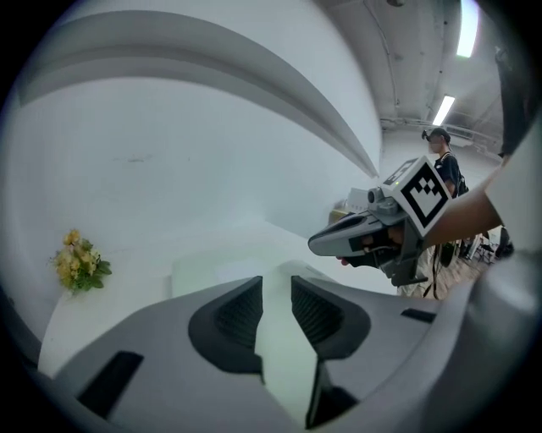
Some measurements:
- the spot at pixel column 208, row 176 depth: 42.7 centimeters
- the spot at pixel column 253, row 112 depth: 46.1 centimeters
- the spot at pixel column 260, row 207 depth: 63.1 centimeters
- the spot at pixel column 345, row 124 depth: 79.0 centimeters
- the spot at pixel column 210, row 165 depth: 41.9 centimeters
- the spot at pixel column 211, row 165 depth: 42.2 centimeters
